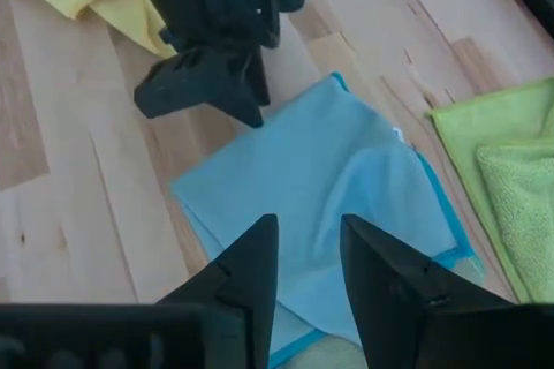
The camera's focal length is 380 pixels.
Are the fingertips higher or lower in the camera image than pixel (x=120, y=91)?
Lower.

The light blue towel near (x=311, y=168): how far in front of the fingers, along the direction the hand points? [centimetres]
Roughly 20.3cm.

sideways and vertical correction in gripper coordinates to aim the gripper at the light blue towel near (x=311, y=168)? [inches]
0.9in right, 2.4in down.

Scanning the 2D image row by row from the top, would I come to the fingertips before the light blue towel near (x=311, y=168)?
No.

